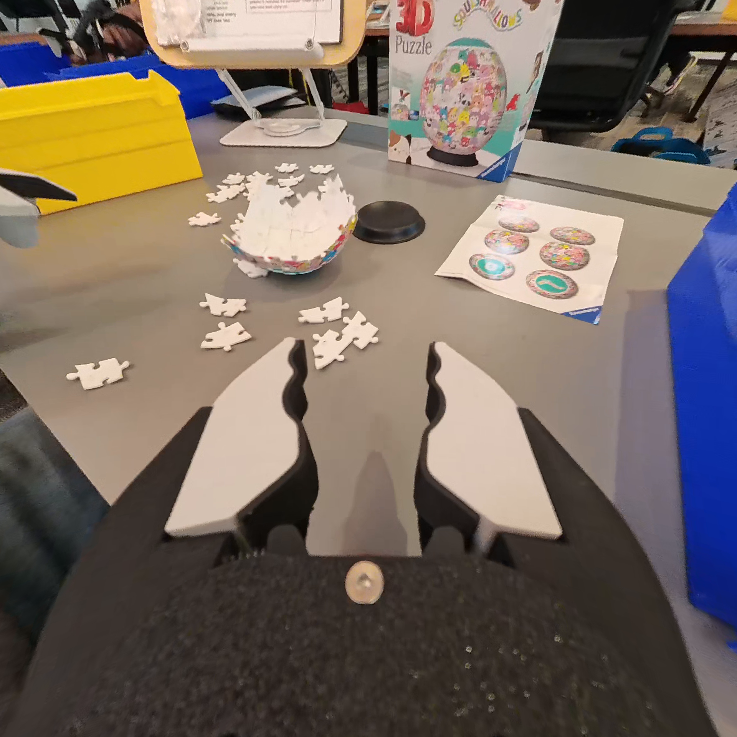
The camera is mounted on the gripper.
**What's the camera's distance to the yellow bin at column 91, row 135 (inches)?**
15.4 in

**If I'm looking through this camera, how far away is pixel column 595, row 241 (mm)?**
338 mm

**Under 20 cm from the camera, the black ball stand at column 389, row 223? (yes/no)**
no

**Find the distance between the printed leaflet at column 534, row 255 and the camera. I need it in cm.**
32.3 cm

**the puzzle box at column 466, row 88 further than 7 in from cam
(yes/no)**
yes

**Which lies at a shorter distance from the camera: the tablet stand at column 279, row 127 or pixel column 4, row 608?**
pixel column 4, row 608

